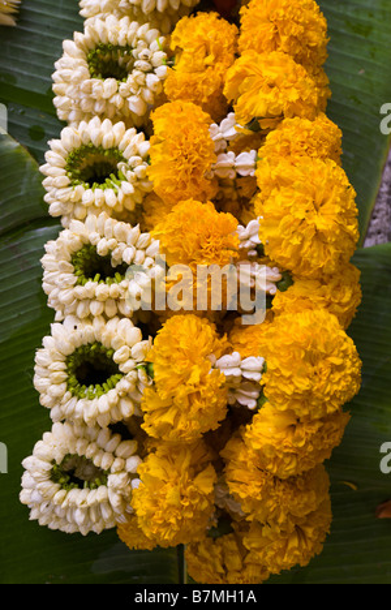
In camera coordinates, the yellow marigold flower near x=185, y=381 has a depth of 0.456 m.
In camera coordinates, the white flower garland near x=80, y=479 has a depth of 0.518 m.
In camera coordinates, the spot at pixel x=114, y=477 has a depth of 0.495 m.
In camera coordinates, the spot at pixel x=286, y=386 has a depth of 0.449 m.
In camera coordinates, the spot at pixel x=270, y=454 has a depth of 0.458 m.
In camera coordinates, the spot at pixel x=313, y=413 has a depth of 0.452 m.
